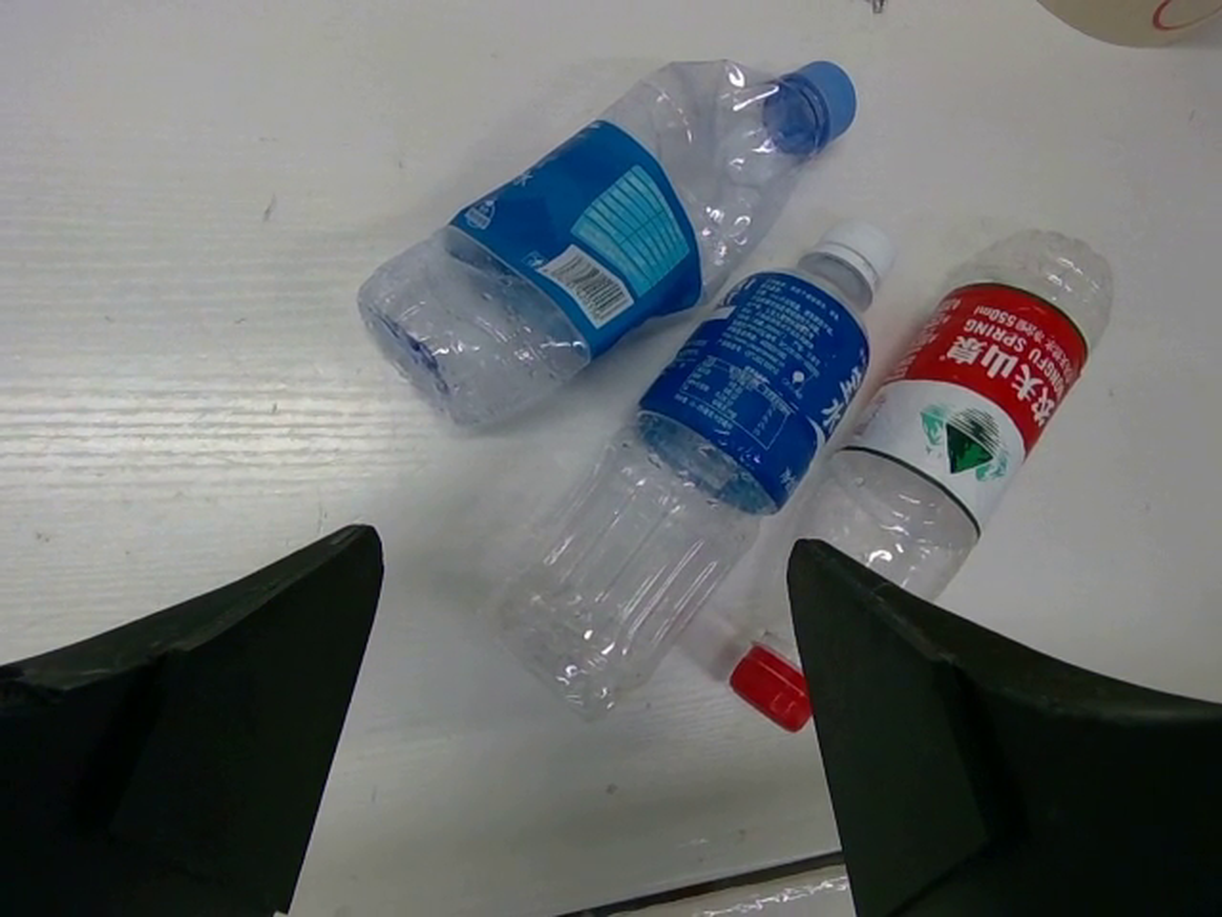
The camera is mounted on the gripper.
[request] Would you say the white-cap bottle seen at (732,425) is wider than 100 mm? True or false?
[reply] false
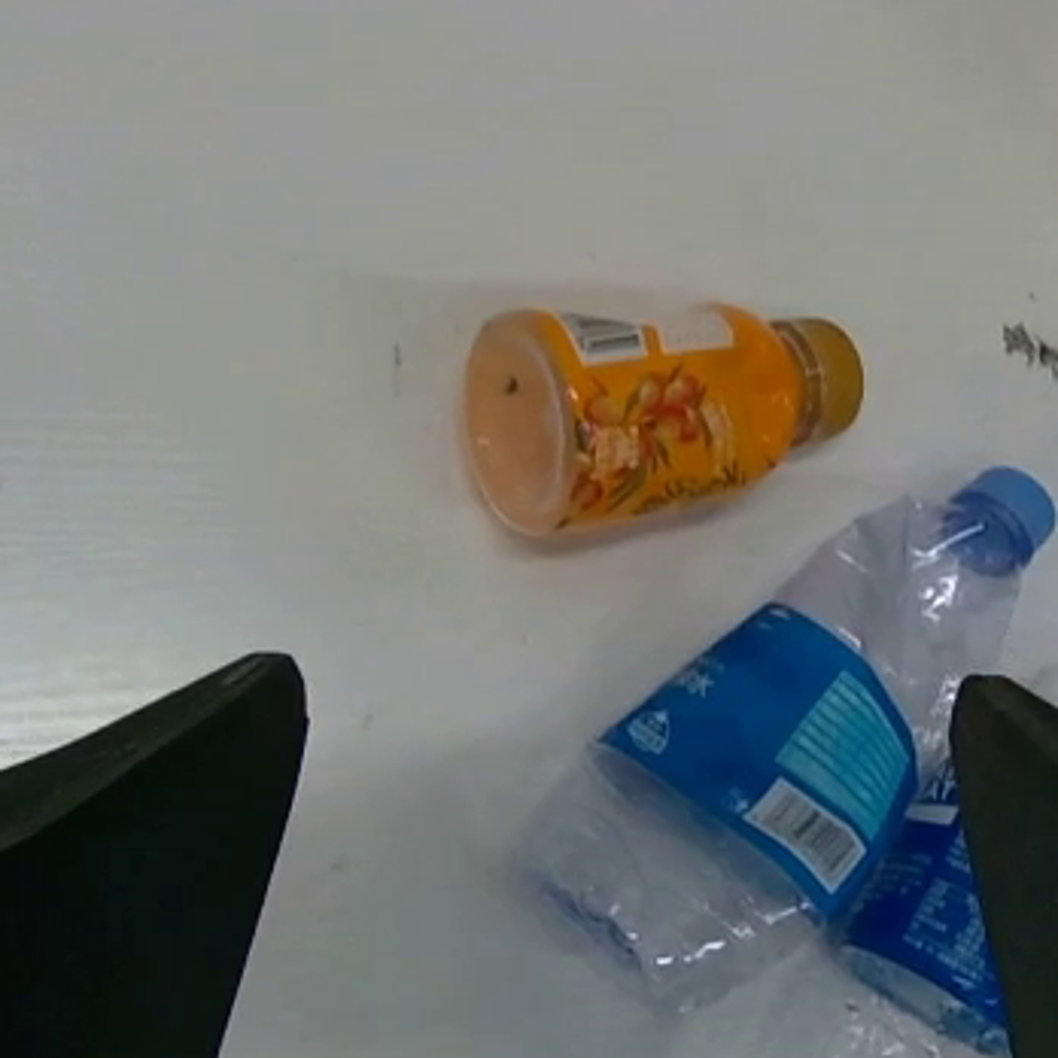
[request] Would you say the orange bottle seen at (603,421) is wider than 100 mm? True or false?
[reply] false
